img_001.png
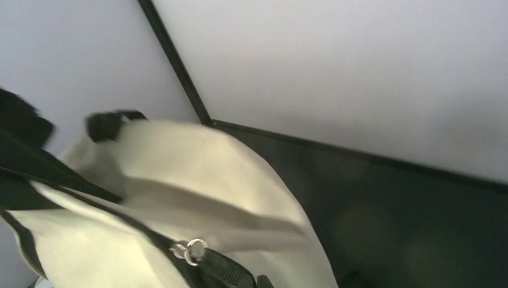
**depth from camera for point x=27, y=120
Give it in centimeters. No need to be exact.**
19 centimeters

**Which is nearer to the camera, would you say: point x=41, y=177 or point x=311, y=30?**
Point x=41, y=177

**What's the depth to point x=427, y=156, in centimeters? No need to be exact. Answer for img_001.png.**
51 centimeters

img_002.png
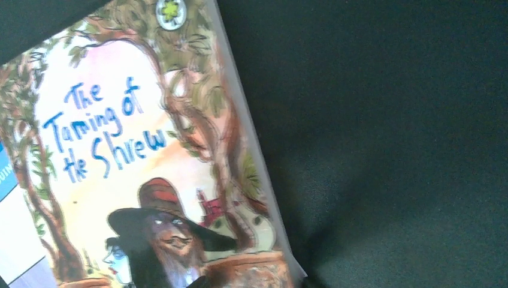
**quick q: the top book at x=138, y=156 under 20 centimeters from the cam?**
Yes

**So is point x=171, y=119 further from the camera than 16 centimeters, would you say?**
No

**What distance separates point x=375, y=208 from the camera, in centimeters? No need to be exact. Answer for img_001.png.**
48 centimeters

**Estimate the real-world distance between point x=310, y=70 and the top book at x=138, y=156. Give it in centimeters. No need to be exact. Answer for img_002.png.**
7 centimeters

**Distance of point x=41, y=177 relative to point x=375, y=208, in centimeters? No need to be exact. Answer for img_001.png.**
50 centimeters

